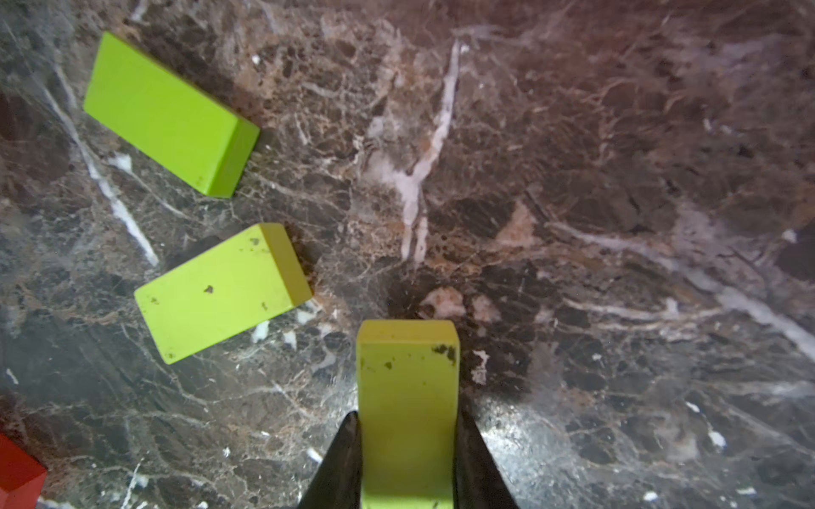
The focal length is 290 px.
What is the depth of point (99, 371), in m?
0.136
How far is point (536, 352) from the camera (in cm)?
10.2
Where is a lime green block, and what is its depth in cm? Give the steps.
Location: (176, 124)
Opposite edges: (143, 151), (188, 83)
Size in the image = sqrt((188 - 143)**2 + (151 - 83)**2) = 82 px
Physical size ~ 2.9 cm
Depth = focal length * physical size / size in the image = 290 * 2.9 / 82 = 10.3 cm
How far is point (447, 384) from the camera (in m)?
0.083
